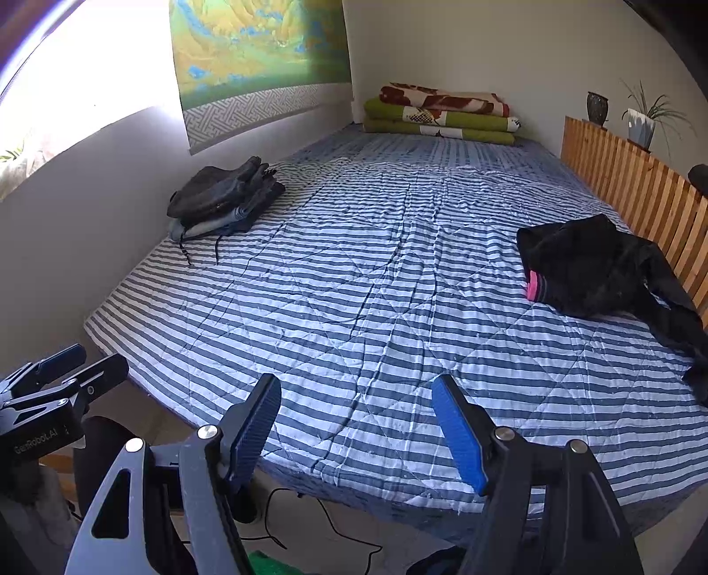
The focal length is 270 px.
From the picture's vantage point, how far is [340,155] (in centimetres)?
101.7

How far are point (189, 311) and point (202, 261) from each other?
160 millimetres

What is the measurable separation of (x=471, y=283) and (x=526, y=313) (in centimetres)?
9.9

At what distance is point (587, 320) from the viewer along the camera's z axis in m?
0.315

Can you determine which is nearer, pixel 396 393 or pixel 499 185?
pixel 396 393

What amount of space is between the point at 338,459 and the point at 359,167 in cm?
84.3

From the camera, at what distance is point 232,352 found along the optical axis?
1.173 feet

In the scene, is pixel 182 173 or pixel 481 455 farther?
pixel 182 173

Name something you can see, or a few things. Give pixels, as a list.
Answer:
- potted plant (644,120)
- wooden slatted rail (637,199)
- dark vase (598,109)

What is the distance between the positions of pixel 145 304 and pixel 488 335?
643 mm

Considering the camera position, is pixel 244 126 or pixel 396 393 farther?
pixel 244 126

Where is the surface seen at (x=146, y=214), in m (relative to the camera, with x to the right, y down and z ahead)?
(-0.600, -0.268, 0.584)

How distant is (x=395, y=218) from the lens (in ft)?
1.832

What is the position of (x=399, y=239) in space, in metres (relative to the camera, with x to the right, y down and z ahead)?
(0.082, -0.127, 0.497)

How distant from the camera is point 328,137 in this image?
1375mm

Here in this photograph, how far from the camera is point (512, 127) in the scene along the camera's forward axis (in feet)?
3.384

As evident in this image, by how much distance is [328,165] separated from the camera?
90.2 centimetres

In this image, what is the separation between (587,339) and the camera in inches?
11.52
